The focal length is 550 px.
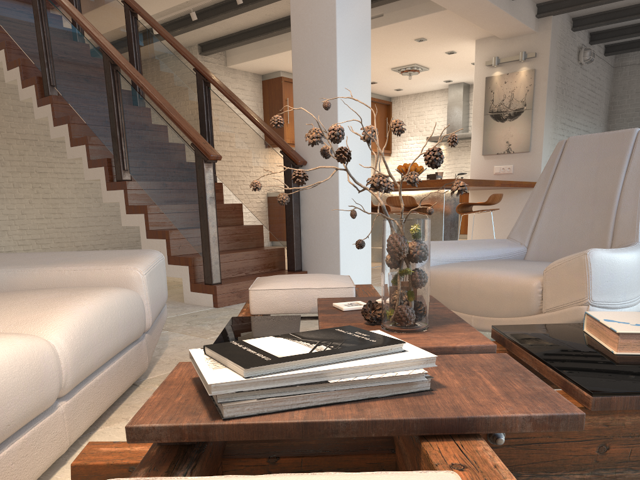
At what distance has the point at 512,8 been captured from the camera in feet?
22.5

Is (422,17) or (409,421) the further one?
(422,17)

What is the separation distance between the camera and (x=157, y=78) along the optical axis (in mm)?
5640

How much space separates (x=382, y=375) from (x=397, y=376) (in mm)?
25

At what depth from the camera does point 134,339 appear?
2.06 metres

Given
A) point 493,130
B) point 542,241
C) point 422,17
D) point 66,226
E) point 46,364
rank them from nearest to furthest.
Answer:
point 46,364
point 542,241
point 422,17
point 493,130
point 66,226

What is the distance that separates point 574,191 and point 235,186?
122 inches

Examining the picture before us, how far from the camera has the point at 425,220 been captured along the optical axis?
1.33 metres

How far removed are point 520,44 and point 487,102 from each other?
76 centimetres

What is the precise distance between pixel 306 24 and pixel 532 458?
406 centimetres

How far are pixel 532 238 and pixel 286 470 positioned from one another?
2.11 meters

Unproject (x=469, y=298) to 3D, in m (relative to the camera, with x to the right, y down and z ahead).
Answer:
(0.62, 0.24, 2.25)

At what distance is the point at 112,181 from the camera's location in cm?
466

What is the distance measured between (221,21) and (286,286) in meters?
6.53

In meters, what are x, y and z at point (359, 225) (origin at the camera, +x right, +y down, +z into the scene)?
(0.33, -0.12, 4.63)

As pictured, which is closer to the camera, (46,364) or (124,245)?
(46,364)

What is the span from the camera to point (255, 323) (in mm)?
1844

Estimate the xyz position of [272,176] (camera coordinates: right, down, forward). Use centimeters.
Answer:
(-39, -52, 476)

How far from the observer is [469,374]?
3.29 ft

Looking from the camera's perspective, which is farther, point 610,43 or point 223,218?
point 610,43

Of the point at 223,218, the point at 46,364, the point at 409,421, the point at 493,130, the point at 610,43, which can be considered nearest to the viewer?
the point at 409,421

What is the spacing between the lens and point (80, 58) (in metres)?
4.80

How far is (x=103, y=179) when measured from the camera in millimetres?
4686
